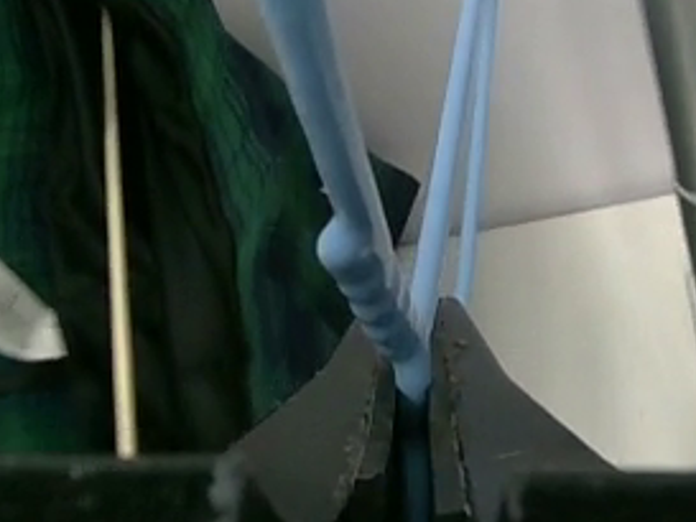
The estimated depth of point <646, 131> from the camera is 0.649 meters.
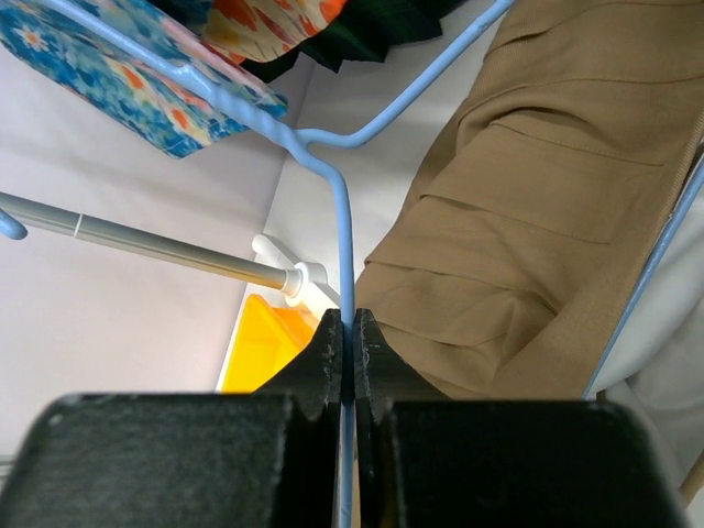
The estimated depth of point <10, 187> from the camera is 0.533 meters.
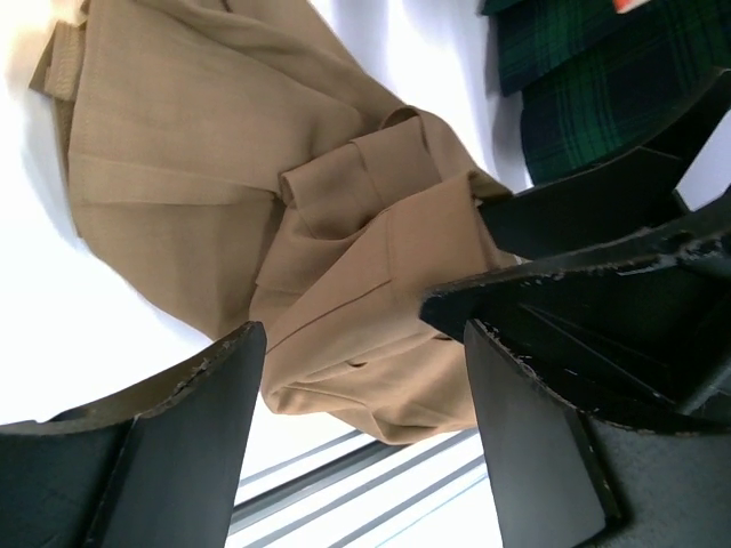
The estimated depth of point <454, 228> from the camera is 0.176 meters.
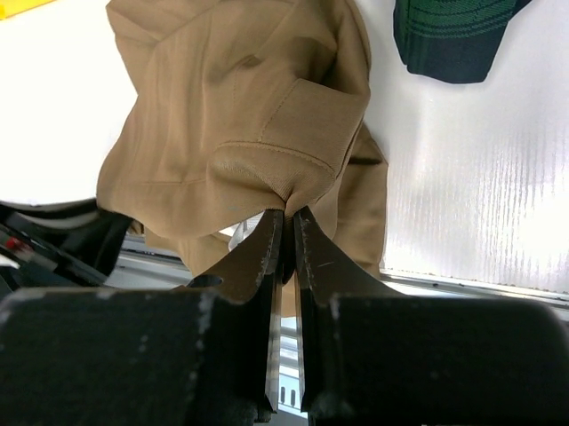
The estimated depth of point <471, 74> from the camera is 0.219 meters.
